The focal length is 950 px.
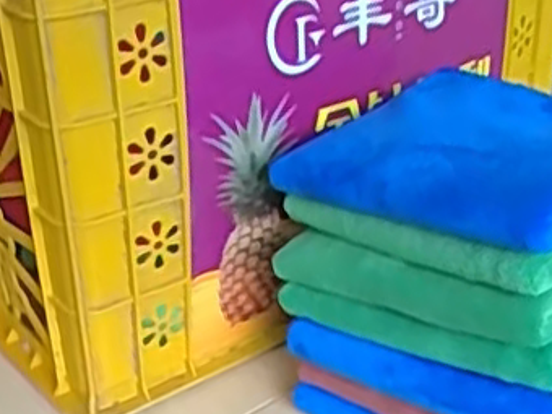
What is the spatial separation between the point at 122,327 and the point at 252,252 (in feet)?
0.347

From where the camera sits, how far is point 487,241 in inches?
17.66

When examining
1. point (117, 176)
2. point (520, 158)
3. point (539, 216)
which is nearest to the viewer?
point (539, 216)

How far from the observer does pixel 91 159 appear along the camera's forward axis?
524 mm

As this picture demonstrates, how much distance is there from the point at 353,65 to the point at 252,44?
0.097 meters

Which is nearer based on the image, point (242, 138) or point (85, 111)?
point (85, 111)

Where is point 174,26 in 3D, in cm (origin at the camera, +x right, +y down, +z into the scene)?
(-5.6, -10.0, 52.7)

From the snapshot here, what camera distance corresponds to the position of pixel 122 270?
540 millimetres

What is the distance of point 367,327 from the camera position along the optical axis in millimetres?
527

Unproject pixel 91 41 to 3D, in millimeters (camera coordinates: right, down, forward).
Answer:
(-97, -87, 497)

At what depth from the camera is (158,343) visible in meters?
0.599

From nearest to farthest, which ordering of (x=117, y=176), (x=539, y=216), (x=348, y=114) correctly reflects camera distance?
(x=539, y=216)
(x=117, y=176)
(x=348, y=114)

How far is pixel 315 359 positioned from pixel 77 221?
6.23 inches

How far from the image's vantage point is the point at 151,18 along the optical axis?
1.683 feet

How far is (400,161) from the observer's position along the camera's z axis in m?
0.496

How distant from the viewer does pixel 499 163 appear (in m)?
0.475

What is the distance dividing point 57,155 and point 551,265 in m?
0.259

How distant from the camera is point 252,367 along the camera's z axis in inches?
25.08

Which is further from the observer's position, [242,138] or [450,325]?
[242,138]

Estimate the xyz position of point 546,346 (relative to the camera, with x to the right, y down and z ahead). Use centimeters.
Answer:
(12.9, 6.7, 45.9)

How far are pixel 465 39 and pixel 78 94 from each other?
12.68 inches

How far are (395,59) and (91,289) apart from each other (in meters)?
0.269

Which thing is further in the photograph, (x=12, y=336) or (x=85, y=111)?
(x=12, y=336)
